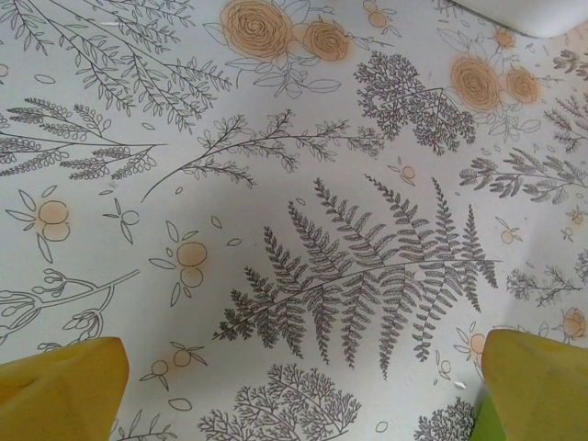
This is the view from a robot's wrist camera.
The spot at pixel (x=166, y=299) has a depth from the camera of 15.1cm.
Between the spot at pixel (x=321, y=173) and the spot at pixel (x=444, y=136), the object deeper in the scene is the spot at pixel (x=444, y=136).
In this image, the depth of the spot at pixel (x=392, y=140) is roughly 20.5cm.
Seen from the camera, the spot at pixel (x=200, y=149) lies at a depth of 17.0cm.
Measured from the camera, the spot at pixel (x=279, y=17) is 20.2cm away.
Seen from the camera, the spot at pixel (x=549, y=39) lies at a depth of 27.2cm.
